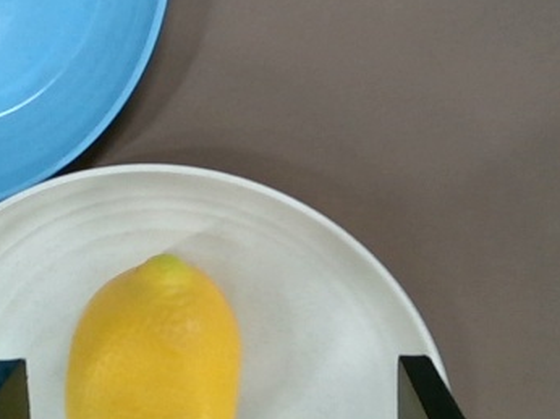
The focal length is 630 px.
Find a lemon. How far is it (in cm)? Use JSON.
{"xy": [151, 387], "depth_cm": 19.6}
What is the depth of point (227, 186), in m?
0.22
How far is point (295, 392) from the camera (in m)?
0.25
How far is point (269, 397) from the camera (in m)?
0.25
